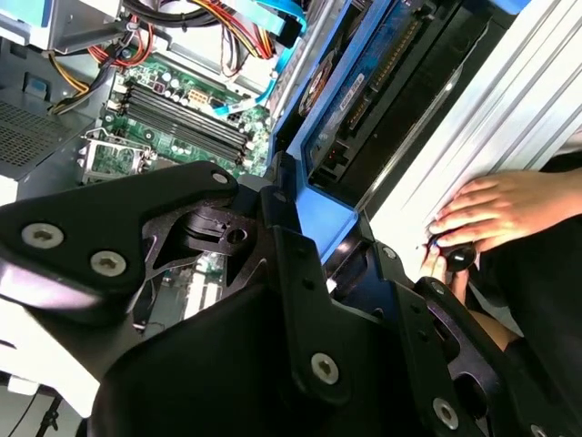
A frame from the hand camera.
Input: Looking from the camera, how much further away is the surface at (558,109) than the surface at (486,384)? Round it. Tell me briefly.
Output: By about 0.34 metres.
Input: What's the range from the camera to the surface at (410,106)? Round it. Tell me briefly.
Output: Looks like 0.13 metres.
Input: Give an estimate of the distance between the surface at (228,49) and the surface at (410,106). Round it. Answer in a sentence.
Output: It comes to 0.28 metres.
Input: dist the surface at (558,109) to the surface at (139,188)? Round it. Answer in a sentence.
Output: They're about 0.51 metres apart.
